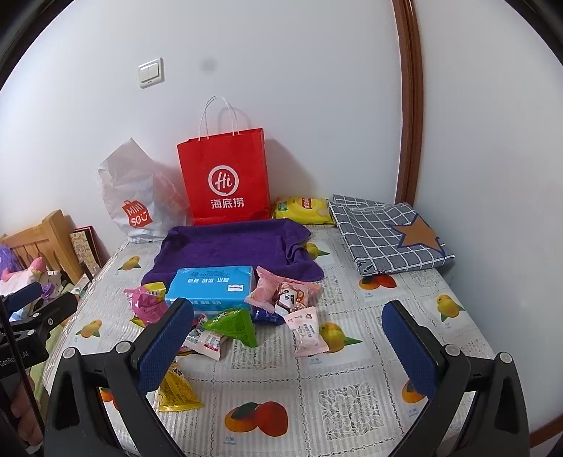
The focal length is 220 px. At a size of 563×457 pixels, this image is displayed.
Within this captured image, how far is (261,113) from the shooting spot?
1.906 ft

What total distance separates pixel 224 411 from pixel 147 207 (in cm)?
54.1

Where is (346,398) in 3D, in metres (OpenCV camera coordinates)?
(0.085, 0.225, 0.224)

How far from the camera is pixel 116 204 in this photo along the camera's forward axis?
53.4cm

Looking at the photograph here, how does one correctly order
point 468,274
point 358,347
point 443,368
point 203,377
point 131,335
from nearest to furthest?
point 443,368
point 203,377
point 358,347
point 131,335
point 468,274

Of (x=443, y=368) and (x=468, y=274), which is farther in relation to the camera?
(x=468, y=274)

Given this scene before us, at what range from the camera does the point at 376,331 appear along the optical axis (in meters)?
0.32

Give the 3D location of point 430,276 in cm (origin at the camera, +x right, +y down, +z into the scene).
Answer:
(33.2, 10.4, 41.1)

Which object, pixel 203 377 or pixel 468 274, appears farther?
pixel 468 274

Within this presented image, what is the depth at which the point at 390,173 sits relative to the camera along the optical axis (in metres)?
0.68

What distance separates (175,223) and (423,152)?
0.79 m

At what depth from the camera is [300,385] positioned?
24.8 cm

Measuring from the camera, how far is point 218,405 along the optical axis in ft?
0.73

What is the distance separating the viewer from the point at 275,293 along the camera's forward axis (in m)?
0.36

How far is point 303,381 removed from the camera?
253mm

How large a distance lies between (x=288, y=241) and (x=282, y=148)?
0.973 feet

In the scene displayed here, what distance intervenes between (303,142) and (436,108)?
0.42m

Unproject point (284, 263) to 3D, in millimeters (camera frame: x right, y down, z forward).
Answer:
(7, 74, 474)

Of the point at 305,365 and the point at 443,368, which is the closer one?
the point at 443,368

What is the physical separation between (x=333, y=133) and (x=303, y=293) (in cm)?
48.4

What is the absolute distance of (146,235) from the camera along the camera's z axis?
0.60m

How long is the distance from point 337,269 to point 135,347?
433 mm

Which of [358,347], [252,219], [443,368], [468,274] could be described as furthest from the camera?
[252,219]
